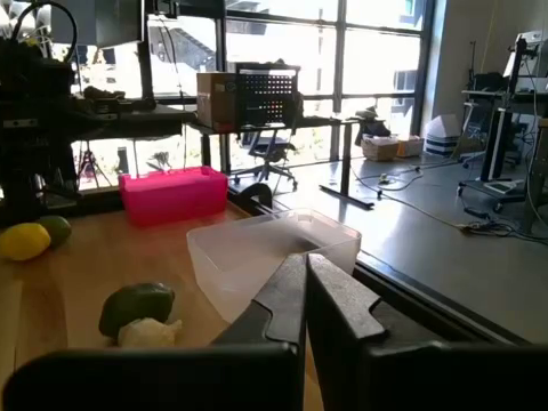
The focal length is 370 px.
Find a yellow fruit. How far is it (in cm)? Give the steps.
Position in the image: (23, 241)
Edges: (18, 224), (29, 258)
Apparent span = √((29 − 18)² + (258 − 224)²) = 36 px
True span ≈ 4.9 cm
Distance = focal length × true span ÷ apparent span = 370 × 4.9 ÷ 36 = 50.4 cm
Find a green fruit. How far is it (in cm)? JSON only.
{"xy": [139, 301], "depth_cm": 35.5}
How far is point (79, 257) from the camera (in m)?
0.53
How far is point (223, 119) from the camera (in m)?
2.52
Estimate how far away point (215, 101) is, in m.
2.46
